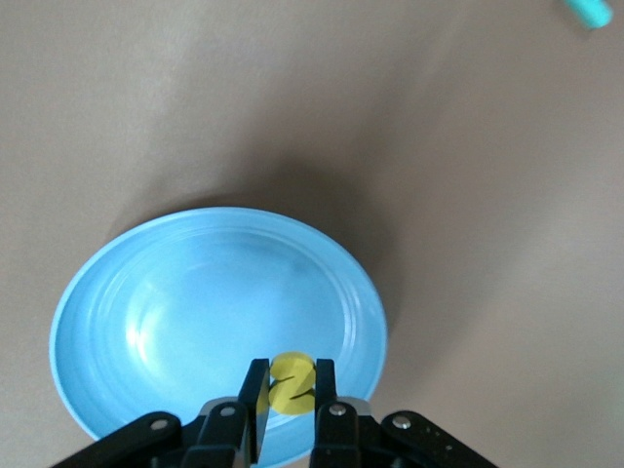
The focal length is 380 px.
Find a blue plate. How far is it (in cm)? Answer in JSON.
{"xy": [202, 292], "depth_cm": 22.8}
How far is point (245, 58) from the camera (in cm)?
19.5
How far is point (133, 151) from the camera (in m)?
0.201
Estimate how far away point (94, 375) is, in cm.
22.7
